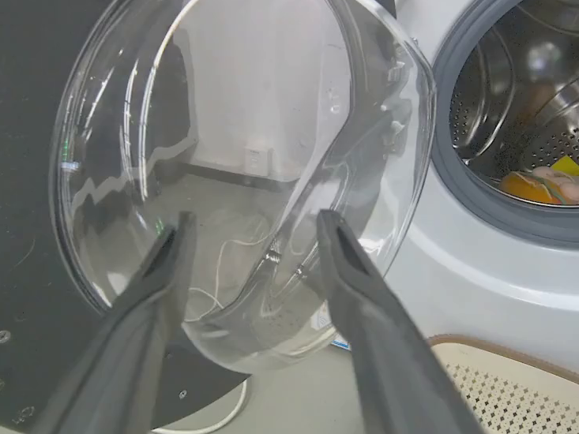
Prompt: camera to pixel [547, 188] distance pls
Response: Roughly 66.1cm

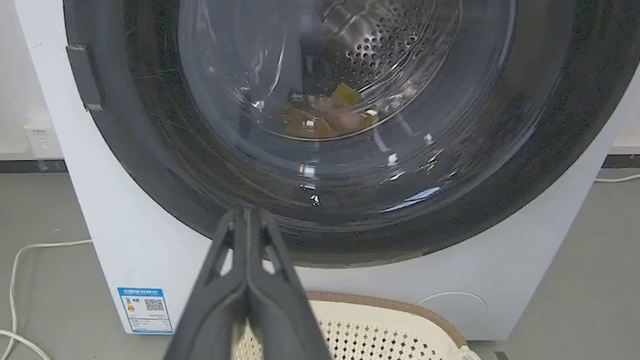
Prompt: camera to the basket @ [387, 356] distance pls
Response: Roughly 59.7cm

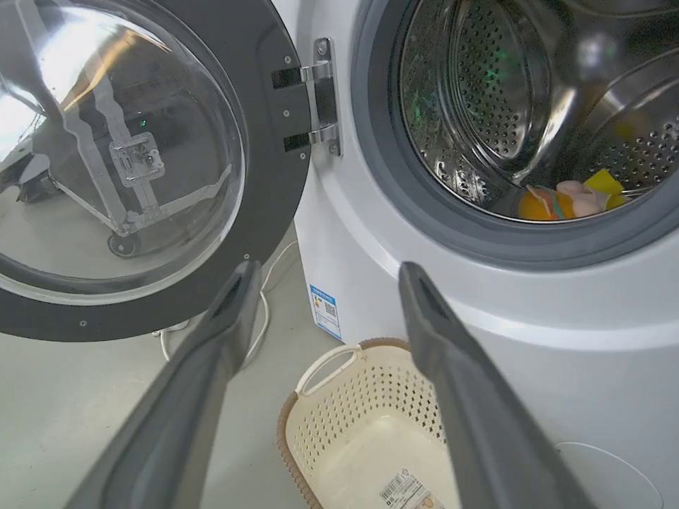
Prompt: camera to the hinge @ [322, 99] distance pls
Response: Roughly 42.6cm

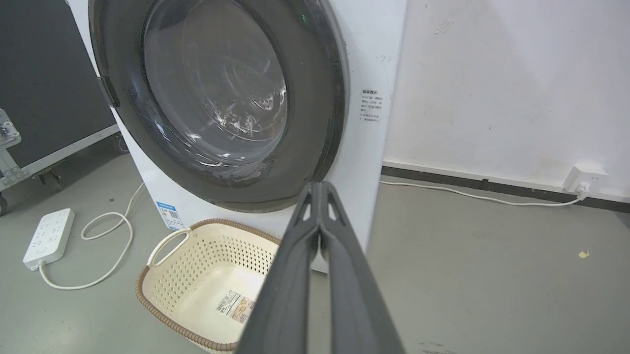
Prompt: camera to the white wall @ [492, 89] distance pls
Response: Roughly 73.7cm

